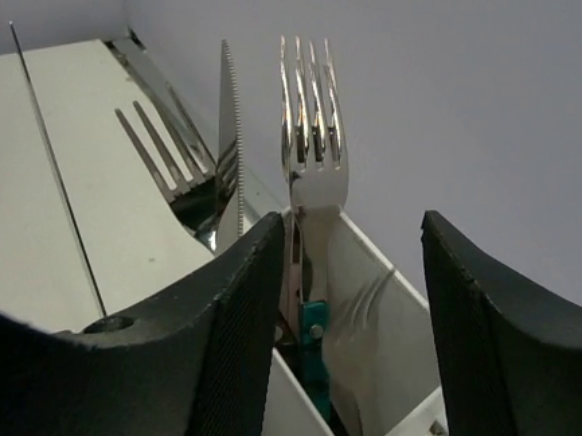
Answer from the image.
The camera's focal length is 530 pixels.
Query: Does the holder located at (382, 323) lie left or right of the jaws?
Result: right
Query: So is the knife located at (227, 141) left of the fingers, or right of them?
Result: left
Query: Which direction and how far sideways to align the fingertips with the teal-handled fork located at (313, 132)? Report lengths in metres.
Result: left 0.017 m
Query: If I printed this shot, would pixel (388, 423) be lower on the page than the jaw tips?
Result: yes
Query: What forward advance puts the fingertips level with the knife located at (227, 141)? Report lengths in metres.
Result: 0.053 m
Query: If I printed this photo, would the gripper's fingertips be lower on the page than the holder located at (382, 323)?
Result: no
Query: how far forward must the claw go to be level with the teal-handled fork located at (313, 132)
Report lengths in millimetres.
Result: 58 mm
